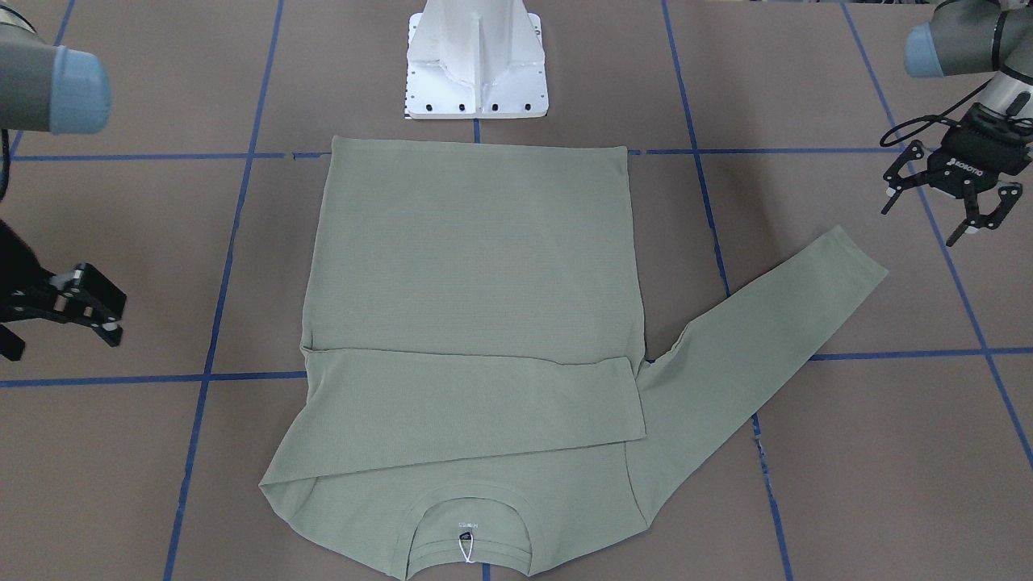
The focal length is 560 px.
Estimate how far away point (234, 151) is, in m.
0.974
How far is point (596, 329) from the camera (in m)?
0.864
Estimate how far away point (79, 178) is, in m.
0.939
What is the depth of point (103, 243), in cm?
88.9
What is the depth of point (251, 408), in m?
0.790
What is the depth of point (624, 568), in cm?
72.8
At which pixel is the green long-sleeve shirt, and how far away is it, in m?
(484, 400), 0.808 m
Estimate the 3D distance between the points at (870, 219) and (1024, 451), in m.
0.416
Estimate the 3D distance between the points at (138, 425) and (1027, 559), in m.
1.232
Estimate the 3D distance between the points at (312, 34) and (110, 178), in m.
0.458
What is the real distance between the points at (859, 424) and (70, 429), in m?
1.124
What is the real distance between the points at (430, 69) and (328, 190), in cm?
31.7
